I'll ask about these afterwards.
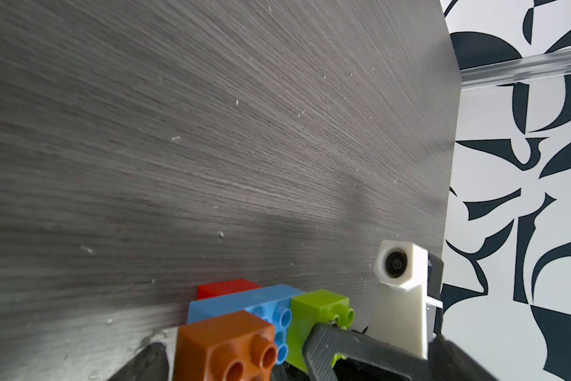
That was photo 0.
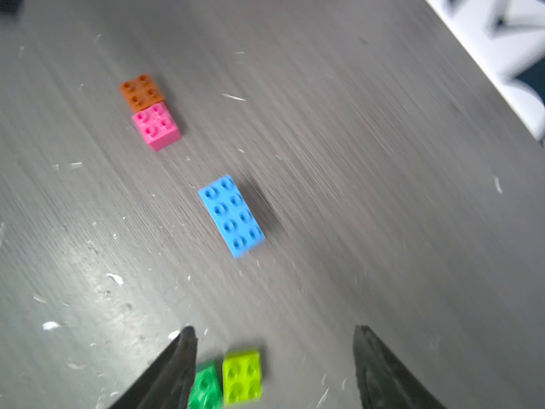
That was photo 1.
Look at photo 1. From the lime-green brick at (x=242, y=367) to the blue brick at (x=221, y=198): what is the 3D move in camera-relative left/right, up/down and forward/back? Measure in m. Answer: Left: 0.019 meters, up: 0.137 meters and forward: 0.004 meters.
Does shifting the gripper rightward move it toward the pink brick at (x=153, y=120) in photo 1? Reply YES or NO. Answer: NO.
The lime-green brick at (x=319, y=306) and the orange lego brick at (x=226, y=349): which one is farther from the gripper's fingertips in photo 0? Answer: The lime-green brick.
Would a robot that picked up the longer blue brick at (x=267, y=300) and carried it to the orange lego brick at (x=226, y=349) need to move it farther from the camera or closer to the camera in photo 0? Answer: Closer.
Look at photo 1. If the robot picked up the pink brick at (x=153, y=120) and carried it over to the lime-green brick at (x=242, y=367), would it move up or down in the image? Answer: Down.
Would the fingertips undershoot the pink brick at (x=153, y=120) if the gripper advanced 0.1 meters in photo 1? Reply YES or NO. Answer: YES.
